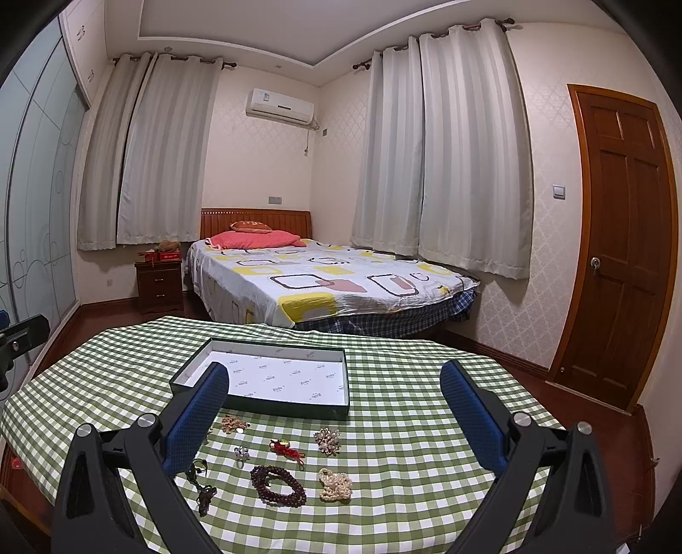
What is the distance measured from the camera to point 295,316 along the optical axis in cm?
84.8

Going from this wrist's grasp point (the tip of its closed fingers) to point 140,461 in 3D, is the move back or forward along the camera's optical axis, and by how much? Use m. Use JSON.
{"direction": "back", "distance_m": 0.084}

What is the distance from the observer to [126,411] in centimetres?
32.1

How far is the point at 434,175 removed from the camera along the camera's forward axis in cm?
172.0

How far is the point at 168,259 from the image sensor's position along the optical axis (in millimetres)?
2024

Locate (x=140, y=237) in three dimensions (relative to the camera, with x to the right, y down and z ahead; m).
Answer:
(-1.835, -0.531, 1.971)

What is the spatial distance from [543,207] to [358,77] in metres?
2.466

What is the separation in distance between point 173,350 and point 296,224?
2.713 meters

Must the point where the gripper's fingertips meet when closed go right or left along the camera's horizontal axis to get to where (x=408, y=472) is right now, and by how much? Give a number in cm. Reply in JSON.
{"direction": "right", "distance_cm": 10.6}

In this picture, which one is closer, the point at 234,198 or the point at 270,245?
the point at 270,245

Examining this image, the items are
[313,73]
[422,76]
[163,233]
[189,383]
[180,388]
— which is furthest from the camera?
[313,73]

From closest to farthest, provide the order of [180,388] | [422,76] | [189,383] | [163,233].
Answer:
[180,388]
[189,383]
[422,76]
[163,233]

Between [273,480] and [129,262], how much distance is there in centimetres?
265.2

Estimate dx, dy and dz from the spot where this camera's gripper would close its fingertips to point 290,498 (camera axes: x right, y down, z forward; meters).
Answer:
(-0.052, 0.214, 0.112)

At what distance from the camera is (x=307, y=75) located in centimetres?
243.7

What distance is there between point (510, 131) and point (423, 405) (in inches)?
68.59

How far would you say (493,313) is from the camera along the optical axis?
155.7cm

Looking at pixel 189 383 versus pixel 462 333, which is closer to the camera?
pixel 189 383

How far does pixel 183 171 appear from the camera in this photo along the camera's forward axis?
6.848ft

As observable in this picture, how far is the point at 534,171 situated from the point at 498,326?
109.2 centimetres

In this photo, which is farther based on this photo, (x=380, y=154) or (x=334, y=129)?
(x=334, y=129)

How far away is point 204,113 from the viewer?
1.985 m

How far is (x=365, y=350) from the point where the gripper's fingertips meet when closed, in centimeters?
53.3

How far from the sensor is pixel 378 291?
1138mm

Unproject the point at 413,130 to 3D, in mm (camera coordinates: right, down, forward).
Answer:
(662, -1321, 1762)

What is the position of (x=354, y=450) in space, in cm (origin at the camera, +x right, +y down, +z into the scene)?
(3.3, 23.4, 33.7)

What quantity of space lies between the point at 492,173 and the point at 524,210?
0.333m
